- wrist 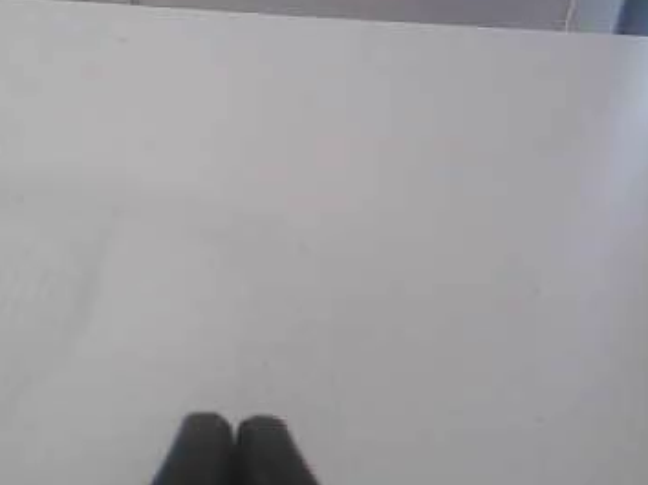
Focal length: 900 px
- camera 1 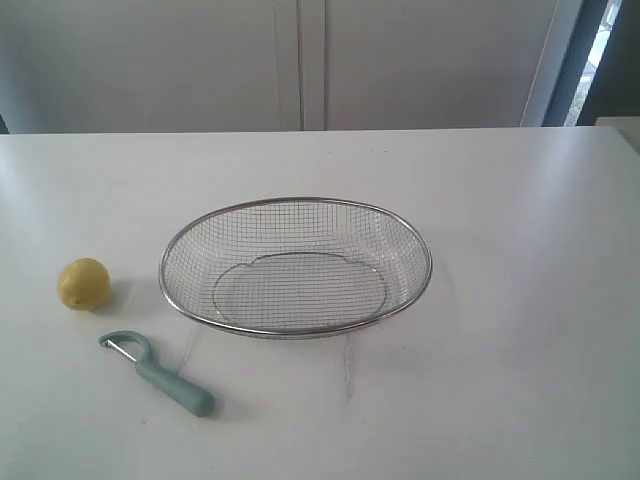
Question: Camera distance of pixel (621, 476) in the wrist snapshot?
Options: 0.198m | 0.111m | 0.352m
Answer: 0.352m

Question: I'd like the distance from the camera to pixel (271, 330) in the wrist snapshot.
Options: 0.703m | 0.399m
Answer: 0.399m

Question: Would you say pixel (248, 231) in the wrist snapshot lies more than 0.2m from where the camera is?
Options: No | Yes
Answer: Yes

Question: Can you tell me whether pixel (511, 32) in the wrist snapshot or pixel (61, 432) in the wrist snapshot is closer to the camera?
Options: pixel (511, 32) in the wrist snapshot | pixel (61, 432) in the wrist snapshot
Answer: pixel (61, 432) in the wrist snapshot

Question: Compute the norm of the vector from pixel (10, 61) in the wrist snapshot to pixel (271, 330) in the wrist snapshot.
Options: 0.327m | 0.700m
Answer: 0.327m

